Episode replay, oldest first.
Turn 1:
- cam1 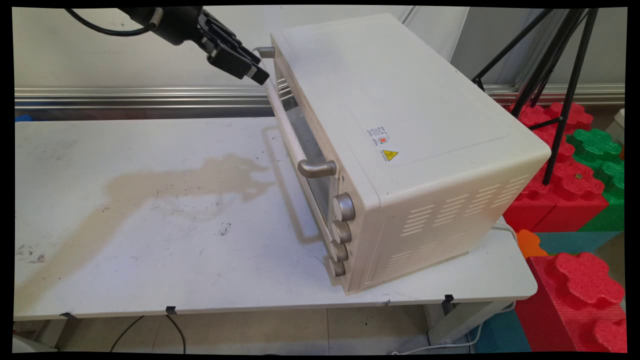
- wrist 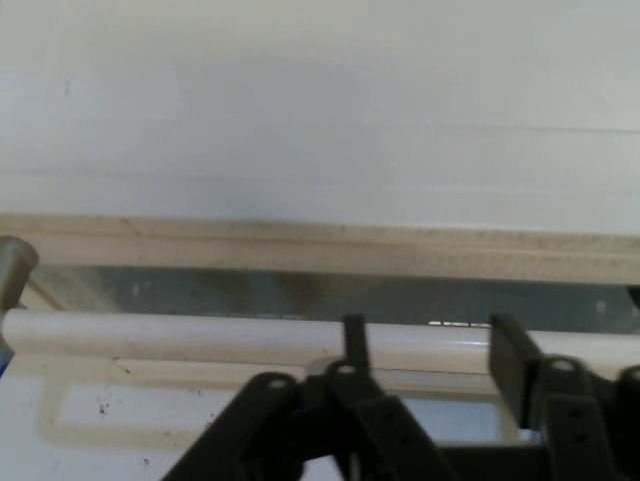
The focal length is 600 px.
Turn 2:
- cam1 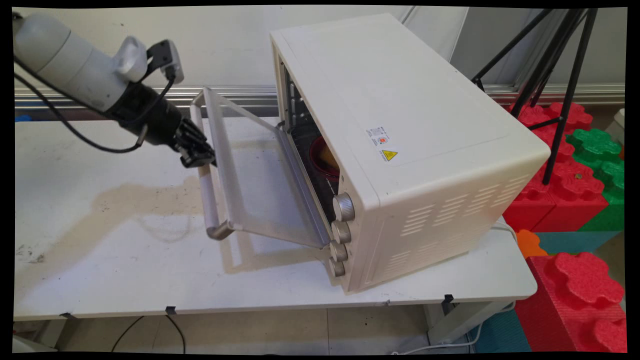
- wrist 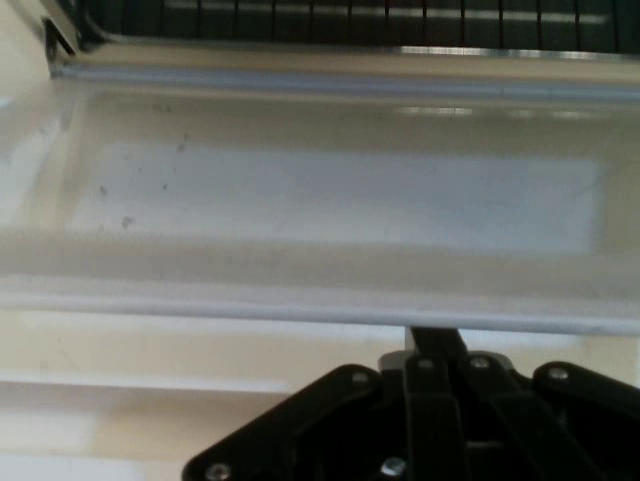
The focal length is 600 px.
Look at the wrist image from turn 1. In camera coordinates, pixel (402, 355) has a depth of 25.7 centimetres.
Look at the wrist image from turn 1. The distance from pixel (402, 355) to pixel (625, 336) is 9.4 centimetres.
